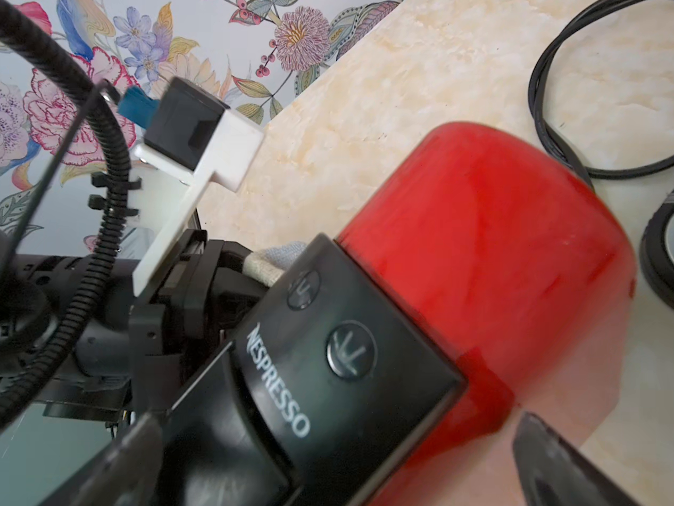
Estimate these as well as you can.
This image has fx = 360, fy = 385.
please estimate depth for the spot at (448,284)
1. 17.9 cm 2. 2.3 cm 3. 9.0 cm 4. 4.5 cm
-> 3
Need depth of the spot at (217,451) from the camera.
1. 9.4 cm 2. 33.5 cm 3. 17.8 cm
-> 1
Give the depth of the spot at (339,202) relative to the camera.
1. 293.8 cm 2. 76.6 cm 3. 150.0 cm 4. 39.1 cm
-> 4
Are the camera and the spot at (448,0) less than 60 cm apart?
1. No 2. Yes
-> 2
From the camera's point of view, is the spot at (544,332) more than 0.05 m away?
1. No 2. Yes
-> 2
